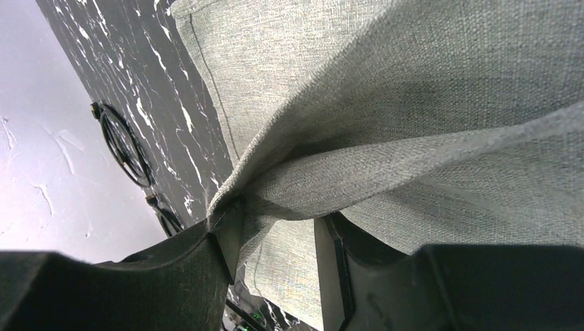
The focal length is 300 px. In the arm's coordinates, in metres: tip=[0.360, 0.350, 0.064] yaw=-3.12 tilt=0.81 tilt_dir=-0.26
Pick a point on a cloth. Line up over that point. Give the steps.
Cloth: pixel (400, 110)
Going straight down, the gripper lands at: (276, 203)
Gap right in the image: about 0.033 m
Gap up in the image: about 0.047 m
Image right, in the arm's axes = (cos(yaw), sin(yaw)) = (cos(-3.12), sin(-3.12)) = (-1.000, -0.022)
Image up, in the arm's axes = (-sin(yaw), cos(yaw)) = (0.022, -1.000)
Move = gap right * image right + gap up * image up = 0.033 * (-1.000, -0.022) + 0.047 * (0.022, -1.000) = (-0.032, -0.048) m
Target = tip + move = (0.360, 0.350) + (-0.032, -0.048) = (0.328, 0.302) m
Distance to move = sqrt((-0.032)^2 + (-0.048)^2) = 0.058 m
Lined up already (within 0.02 m)? 0.058 >= 0.02, so no
